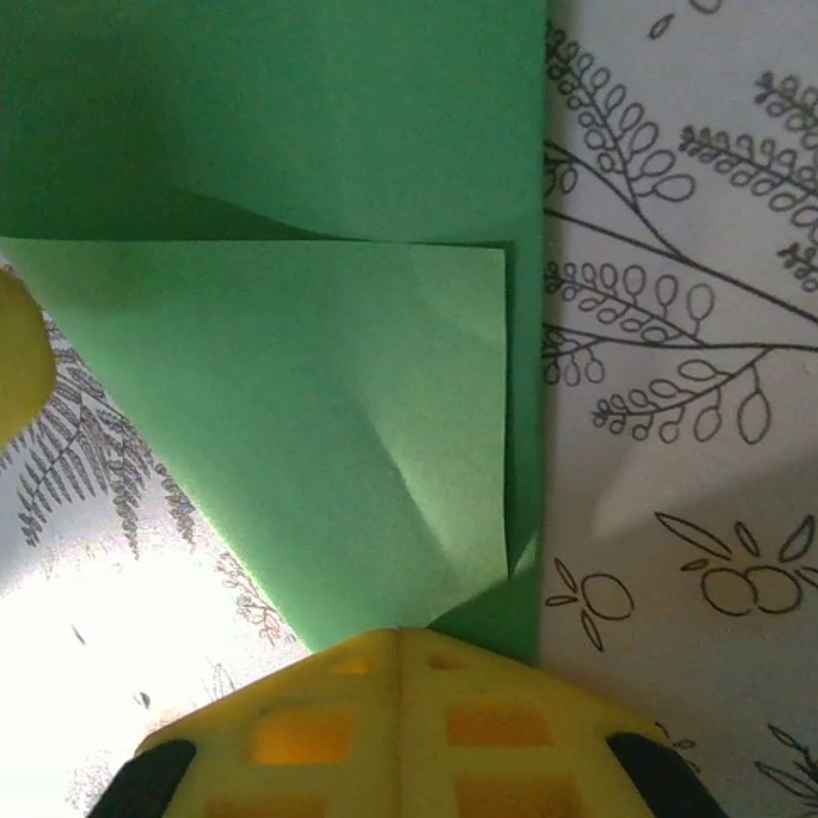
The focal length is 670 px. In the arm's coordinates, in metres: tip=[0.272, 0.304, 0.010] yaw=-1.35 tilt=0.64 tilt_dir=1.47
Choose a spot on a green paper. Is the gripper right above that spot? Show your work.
Green paper: at (234, 120)
Going straight down, the gripper lands at: (405, 657)
Offset right in the image ≈ -0.024 m
Offset up in the image ≈ 0.073 m
Image right, in the arm's axes = (cos(yaw), sin(yaw)) = (cos(-1.35), sin(-1.35)) = (0.219, -0.976)
Image up, in the arm's axes = (-sin(yaw), cos(yaw)) = (0.976, 0.219)
Move = offset right × image right + offset up × image up = -0.024 × (0.219, -0.976) + 0.073 × (0.976, 0.219) = (0.066, 0.039) m
Target = tip + move = (0.272, 0.304) + (0.066, 0.039) = (0.338, 0.343) m
Length of the move = √(0.066² + 0.039²) = 0.077 m
Lined up (within 0.02 m)? 0.077 ≥ 0.02, so no
